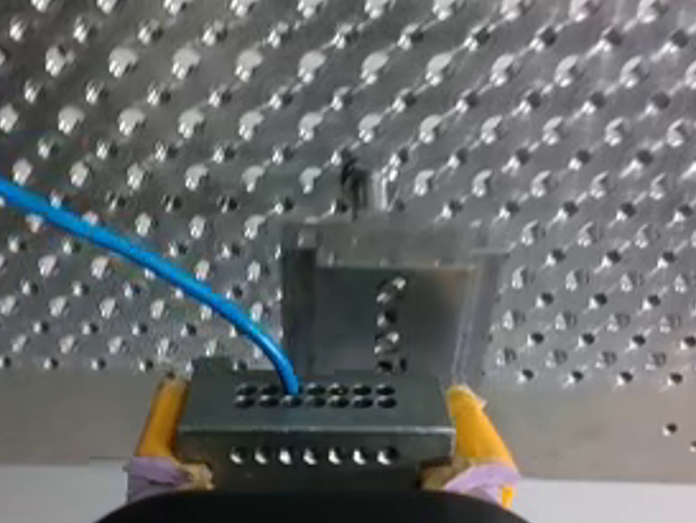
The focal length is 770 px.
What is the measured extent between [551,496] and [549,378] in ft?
0.42

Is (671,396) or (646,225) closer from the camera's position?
(646,225)

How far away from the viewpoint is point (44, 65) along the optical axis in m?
0.24

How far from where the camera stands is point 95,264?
0.29 m

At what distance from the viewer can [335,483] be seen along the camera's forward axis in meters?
0.12

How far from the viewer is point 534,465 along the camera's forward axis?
14.11 inches

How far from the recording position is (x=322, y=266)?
0.15 metres

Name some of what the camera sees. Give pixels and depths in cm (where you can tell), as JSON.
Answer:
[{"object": "blue cable", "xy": [16, 190]}, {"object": "metal connector", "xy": [312, 434], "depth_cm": 11.1}, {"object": "perforated table", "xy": [653, 159], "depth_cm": 26.6}, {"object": "holder", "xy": [386, 304], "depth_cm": 15.4}]

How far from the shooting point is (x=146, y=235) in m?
0.28

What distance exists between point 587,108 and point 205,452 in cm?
19.2

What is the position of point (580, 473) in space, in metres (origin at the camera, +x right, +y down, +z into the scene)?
(0.108, 0.099, 0.362)

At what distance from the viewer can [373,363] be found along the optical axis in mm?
163

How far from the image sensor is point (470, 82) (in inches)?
9.81

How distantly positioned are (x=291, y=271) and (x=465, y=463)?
58mm

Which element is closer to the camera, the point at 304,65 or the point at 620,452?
the point at 304,65

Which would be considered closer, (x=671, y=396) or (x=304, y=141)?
(x=304, y=141)

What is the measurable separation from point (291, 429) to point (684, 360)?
25.6 centimetres

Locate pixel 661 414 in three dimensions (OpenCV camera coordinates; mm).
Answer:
(135, 66, 338)
